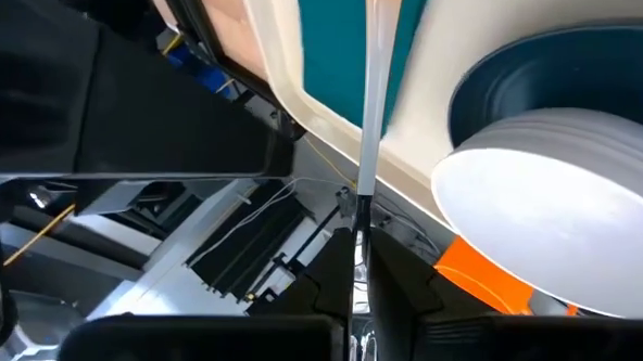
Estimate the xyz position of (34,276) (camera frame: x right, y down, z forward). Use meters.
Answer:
(-2.903, 0.977, 3.515)

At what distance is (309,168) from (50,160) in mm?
4005

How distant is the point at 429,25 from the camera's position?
252 millimetres

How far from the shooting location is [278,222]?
4.647 m

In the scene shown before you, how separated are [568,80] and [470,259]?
0.592 feet

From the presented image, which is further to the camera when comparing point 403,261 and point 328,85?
point 328,85

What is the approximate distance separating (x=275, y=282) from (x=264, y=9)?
11.735 feet

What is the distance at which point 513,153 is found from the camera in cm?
17.3

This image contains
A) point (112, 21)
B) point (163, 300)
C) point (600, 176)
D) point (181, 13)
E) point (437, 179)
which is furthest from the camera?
point (163, 300)

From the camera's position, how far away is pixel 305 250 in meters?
4.301

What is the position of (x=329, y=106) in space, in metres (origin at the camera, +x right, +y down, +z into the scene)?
(0.010, -0.088, 0.419)

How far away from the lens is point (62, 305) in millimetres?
3716

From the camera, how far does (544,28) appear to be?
0.199m

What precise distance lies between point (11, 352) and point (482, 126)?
11.554 ft

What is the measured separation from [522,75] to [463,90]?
3.6 cm

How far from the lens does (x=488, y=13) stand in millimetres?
215

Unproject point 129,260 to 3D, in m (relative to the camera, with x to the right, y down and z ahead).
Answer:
(-2.420, 1.015, 4.404)

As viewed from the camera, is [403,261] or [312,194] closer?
[403,261]

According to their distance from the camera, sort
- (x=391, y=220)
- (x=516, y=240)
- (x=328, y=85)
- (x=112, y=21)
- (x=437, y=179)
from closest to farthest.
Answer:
(x=437, y=179)
(x=516, y=240)
(x=328, y=85)
(x=112, y=21)
(x=391, y=220)

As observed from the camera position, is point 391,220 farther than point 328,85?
Yes

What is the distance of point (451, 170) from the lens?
229 mm

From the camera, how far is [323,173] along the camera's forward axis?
385.5cm

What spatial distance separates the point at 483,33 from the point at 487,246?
0.520 ft
